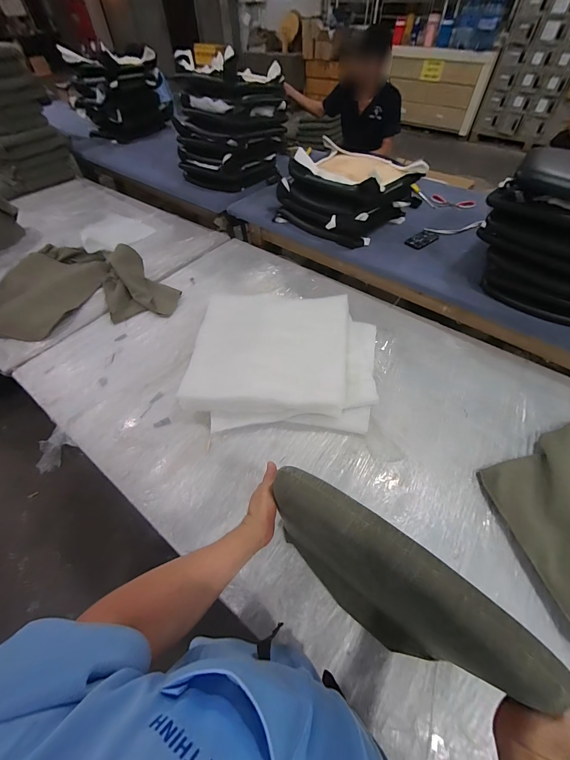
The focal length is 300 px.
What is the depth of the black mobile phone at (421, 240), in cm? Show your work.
Edges: (408, 247), (435, 233)
Real span across the line of sight ≈ 13.8 cm
Span in the image = √((435 − 408)² + (247 − 233)²) = 30 px
Depth = focal length × real span / span in the image = 300 × 13.8 / 30 = 138.0 cm
